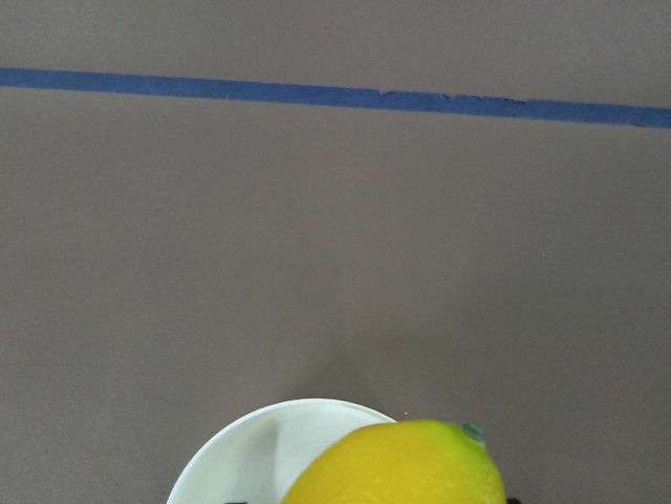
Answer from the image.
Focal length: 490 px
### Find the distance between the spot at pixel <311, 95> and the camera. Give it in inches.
9.4

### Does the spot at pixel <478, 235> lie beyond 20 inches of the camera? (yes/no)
no

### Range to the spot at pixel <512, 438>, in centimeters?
22.3

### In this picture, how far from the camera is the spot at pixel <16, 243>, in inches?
9.7

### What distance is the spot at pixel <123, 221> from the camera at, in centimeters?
24.2

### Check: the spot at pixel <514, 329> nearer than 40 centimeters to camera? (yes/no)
yes

